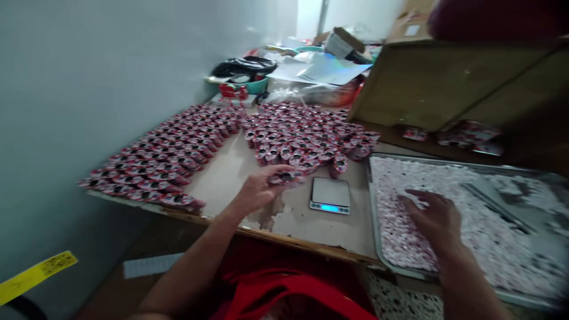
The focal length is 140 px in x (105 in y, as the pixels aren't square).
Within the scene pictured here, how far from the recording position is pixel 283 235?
1.131 feet

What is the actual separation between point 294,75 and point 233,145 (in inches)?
25.30

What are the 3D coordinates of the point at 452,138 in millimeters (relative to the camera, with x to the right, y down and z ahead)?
(645, -105, 518)

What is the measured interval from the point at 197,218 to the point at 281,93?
0.769m

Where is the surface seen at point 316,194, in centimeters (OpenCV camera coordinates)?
(10.5, 13.6, 40.3)

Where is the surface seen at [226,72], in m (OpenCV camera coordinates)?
(-0.298, -0.648, 0.772)

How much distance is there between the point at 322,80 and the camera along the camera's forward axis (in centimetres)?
77.9

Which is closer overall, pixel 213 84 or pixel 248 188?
pixel 248 188

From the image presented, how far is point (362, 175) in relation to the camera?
47.0 centimetres

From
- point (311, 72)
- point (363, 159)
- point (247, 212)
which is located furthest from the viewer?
point (311, 72)

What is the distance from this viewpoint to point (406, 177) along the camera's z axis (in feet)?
1.440

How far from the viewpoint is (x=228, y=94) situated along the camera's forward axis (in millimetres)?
736

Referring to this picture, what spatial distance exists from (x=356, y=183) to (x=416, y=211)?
0.165 metres

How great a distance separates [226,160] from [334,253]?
472 mm

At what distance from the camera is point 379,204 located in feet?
1.232

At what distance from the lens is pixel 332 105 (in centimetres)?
77.4

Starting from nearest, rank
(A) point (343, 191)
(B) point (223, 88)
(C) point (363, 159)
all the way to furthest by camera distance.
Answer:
(A) point (343, 191) → (C) point (363, 159) → (B) point (223, 88)

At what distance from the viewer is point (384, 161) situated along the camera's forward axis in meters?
0.472

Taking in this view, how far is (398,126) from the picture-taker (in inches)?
24.13

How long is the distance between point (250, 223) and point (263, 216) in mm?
39

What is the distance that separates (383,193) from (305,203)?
22.8 centimetres

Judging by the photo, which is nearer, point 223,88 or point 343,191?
point 343,191

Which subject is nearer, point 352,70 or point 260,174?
point 260,174
